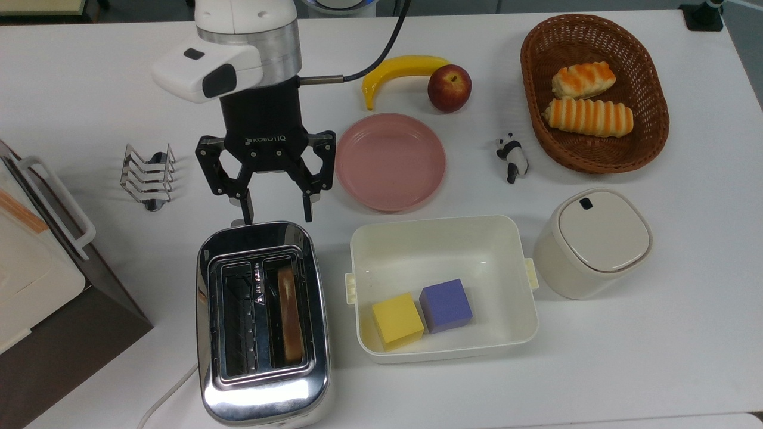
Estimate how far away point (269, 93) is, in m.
0.476
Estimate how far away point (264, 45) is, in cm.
44.5
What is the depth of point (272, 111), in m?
0.488
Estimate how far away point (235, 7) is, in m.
0.424
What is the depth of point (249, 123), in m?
0.490
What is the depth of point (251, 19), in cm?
43.0
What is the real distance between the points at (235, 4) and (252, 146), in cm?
14.8
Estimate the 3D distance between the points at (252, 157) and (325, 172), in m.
0.076
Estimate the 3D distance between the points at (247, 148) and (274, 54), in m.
0.115
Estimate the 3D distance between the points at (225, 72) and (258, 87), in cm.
6.0
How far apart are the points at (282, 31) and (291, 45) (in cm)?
1.8
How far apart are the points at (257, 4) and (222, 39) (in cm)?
4.2
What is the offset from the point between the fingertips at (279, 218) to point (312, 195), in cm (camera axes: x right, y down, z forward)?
4.1, -2.5, -2.3
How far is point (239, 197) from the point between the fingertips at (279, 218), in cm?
5.5
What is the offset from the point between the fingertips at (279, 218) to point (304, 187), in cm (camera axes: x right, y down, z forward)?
3.4, -3.3, -3.7
